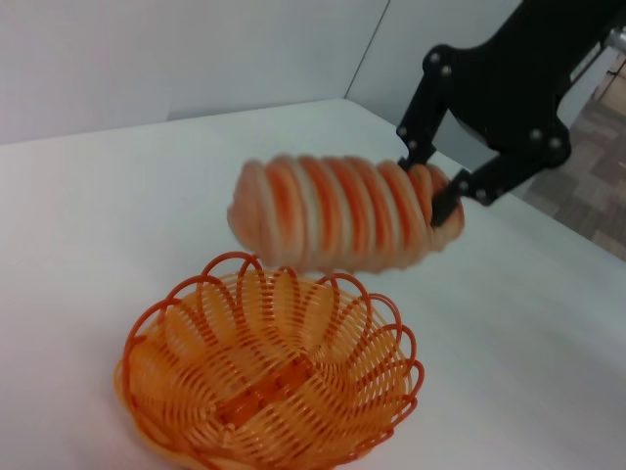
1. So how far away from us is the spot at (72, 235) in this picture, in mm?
390 mm or so.
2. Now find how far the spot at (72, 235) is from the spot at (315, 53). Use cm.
Somewhere around 44.9 cm.
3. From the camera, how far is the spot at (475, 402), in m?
Looks like 0.406 m.
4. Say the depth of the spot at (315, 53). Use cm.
I'd say 74.1 cm.
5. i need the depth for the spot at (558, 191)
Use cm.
Looks like 325.4 cm.
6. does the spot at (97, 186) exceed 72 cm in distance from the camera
No.
